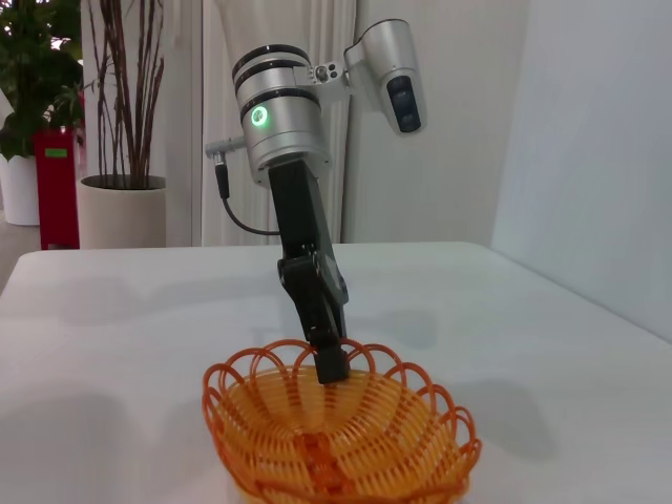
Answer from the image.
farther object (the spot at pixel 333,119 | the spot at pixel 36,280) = spot at pixel 333,119
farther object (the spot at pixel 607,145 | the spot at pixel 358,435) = spot at pixel 607,145
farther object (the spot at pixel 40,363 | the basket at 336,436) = spot at pixel 40,363
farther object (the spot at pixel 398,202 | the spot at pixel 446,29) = spot at pixel 398,202
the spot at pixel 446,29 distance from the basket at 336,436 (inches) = 41
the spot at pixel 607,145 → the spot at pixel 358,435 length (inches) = 18
